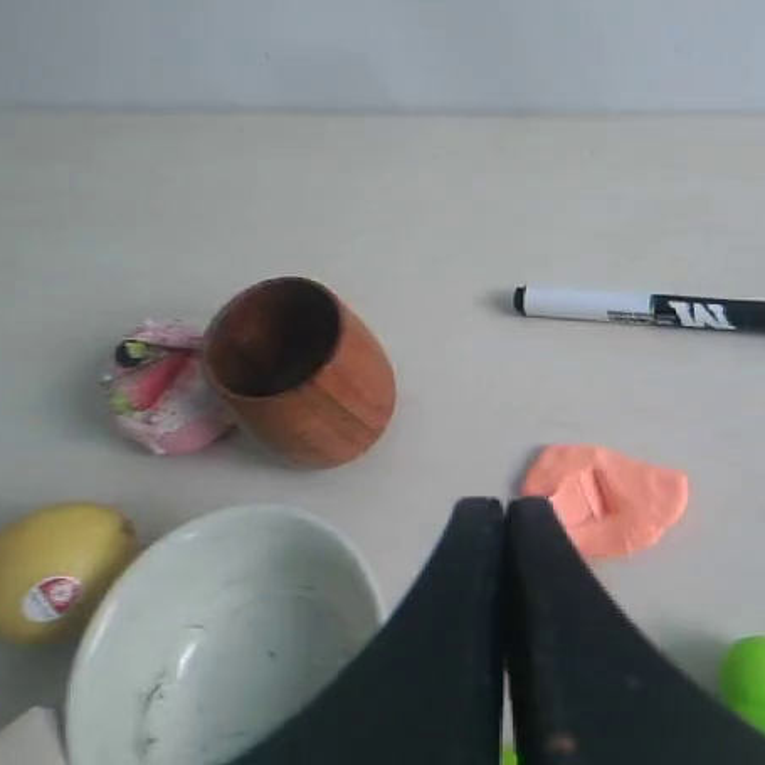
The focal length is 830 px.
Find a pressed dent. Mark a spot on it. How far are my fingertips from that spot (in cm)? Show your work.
Where the fingertips would meet: at (507, 561), depth ~ 12.0 cm
Pressed dent: at (609, 496), depth ~ 36.6 cm
Forward = object depth - fingertip depth = 36.6 - 12.0 = 24.6 cm
Right of the fingertips ~ 4.8 cm
Down from the fingertips ~ 4.0 cm
Distance = sqrt(forward**2 + right**2 + down**2) = sqrt(24.6**2 + 4.8**2 + 4.0**2) = 25.4 cm
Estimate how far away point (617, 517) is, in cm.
36.1
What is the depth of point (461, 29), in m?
0.467
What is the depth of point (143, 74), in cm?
55.9
